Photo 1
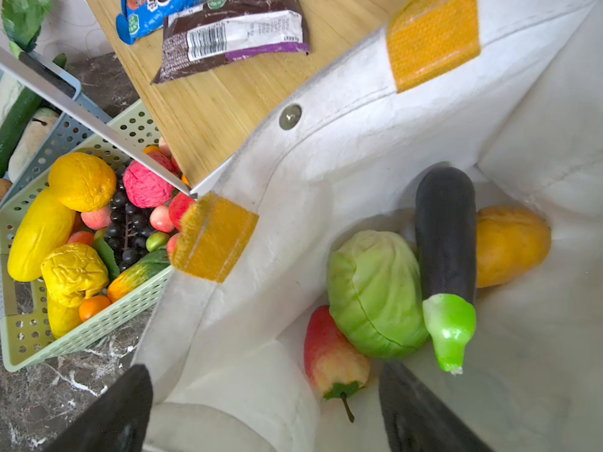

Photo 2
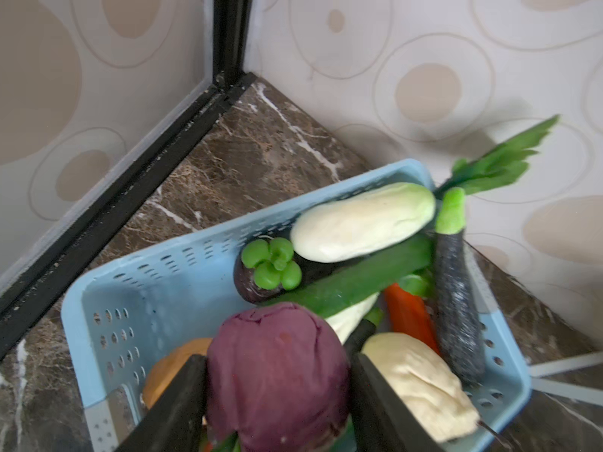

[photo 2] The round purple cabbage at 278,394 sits 8.2 cm from the camera.
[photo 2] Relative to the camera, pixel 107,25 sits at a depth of 17.3 cm.
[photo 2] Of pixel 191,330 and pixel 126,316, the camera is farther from pixel 191,330.
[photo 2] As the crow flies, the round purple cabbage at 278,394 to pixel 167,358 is 12.6 cm.
